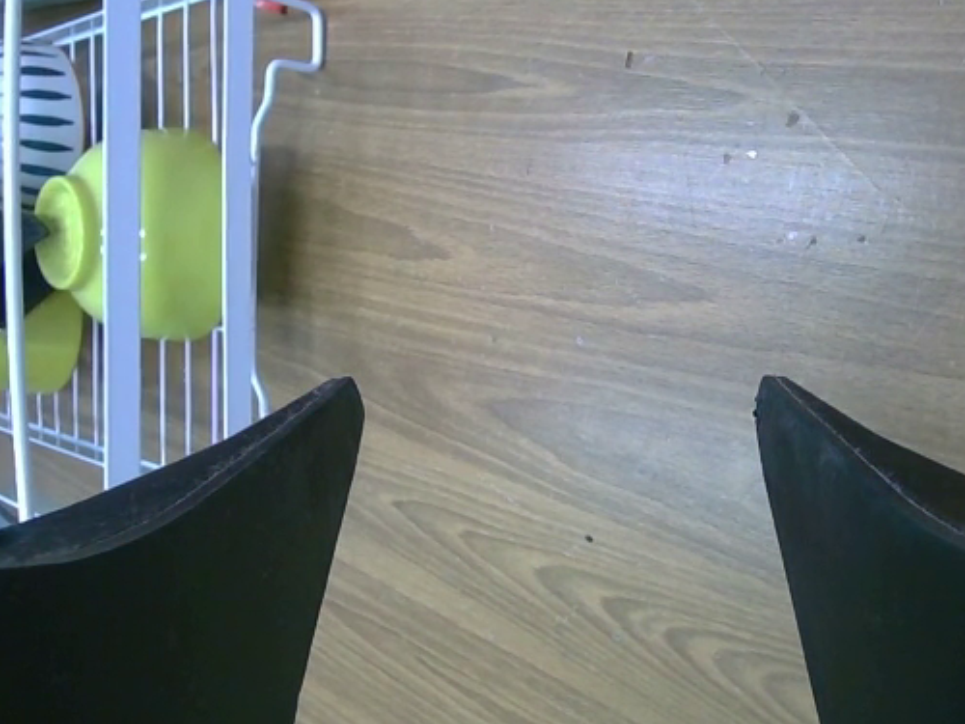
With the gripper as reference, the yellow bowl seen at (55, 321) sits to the left.
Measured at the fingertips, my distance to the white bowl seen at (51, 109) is 44 cm.
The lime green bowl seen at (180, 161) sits 29 cm from the gripper's fingertips.
